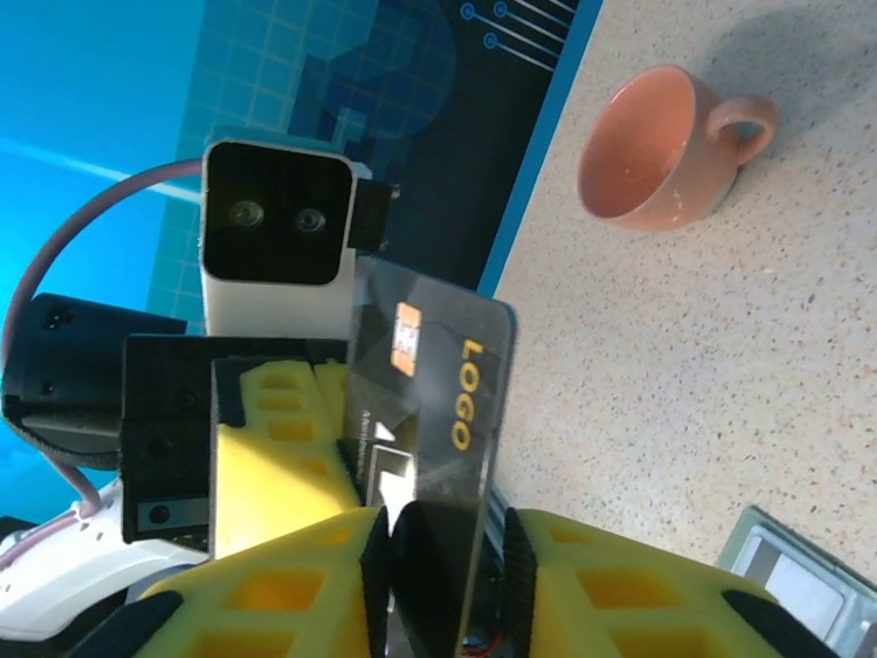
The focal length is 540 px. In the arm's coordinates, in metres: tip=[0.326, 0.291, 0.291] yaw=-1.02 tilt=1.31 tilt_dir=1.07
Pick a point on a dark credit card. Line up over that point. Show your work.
Dark credit card: pixel (429, 391)
Where the gripper would land: right of the image
Offset right in the image ≈ 0.019 m (measured parallel to the ground, though from here the point appears left of the landing spot)
Offset up in the image ≈ 0.016 m
Image right, in the arm's axes = (cos(yaw), sin(yaw)) = (cos(-1.02), sin(-1.02)) = (0.523, -0.852)
Image up, in the arm's axes = (-sin(yaw), cos(yaw)) = (0.852, 0.523)
Move = offset right × image right + offset up × image up = 0.019 × (0.523, -0.852) + 0.016 × (0.852, 0.523) = (0.024, -0.008) m
Target = tip + move = (0.326, 0.291) + (0.024, -0.008) = (0.350, 0.283) m
Distance to move = √(0.024² + (-0.008)²) = 0.025 m
Already lined up (within 0.02 m)? 0.025 ≥ 0.02, so no
